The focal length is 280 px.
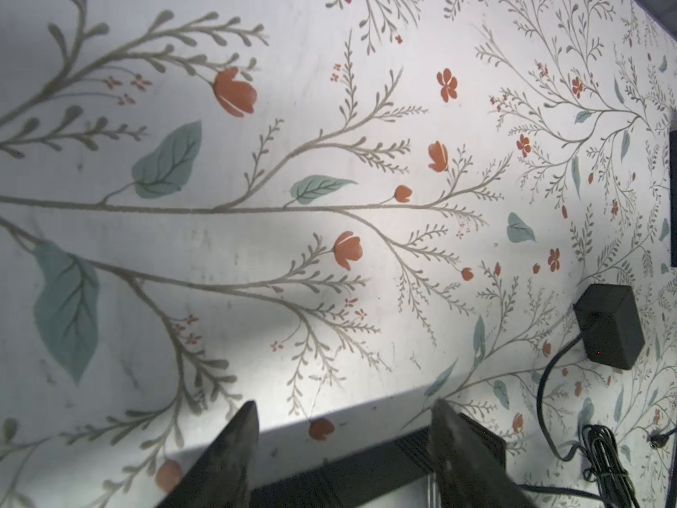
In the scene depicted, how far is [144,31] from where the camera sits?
98 mm

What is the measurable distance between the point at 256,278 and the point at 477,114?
157mm

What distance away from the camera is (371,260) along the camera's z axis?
13.7cm

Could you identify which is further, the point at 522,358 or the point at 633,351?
the point at 633,351

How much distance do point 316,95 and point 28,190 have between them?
4.03 inches

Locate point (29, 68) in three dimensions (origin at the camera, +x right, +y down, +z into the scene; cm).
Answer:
(-9.1, -5.1, 8.6)

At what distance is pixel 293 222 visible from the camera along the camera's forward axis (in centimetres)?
12.0

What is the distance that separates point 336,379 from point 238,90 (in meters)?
0.12

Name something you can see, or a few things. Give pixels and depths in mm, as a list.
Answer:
- black power adapter (607,331): 206 mm
- switch (356,470): 124 mm

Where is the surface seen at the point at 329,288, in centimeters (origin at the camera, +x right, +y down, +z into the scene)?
(-0.4, 1.4, 12.8)

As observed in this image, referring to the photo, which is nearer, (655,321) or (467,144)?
(467,144)

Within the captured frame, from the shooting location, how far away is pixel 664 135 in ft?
0.99

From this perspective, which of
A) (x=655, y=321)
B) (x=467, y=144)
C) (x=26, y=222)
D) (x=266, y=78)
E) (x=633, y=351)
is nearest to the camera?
(x=26, y=222)

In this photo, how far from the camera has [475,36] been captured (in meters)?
0.17

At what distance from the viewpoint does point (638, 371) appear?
0.27 m

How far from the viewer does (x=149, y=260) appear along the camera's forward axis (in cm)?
9.8

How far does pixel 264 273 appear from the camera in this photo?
0.12 m

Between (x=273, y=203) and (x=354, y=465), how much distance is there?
0.367ft
